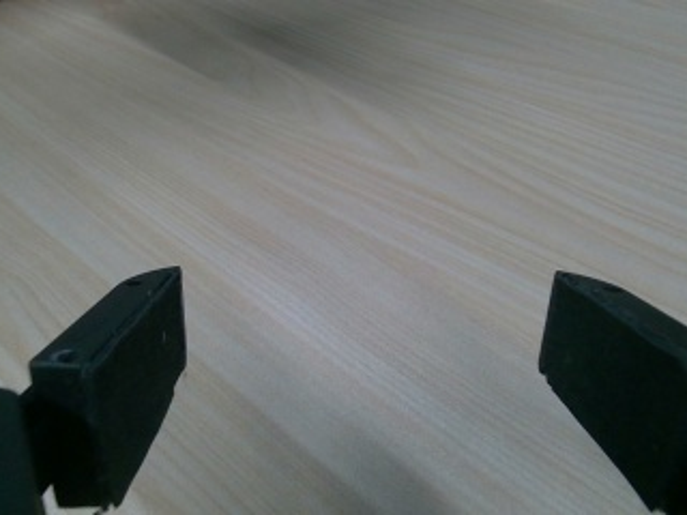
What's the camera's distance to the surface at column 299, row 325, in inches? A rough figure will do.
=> 6 inches
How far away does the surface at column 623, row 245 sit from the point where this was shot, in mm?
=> 195 millimeters
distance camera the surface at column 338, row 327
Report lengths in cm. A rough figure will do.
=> 17 centimeters
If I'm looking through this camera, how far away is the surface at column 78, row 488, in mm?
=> 69 millimeters
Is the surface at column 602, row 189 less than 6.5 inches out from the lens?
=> Nope
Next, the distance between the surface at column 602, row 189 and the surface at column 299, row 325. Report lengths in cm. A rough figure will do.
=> 15 centimeters
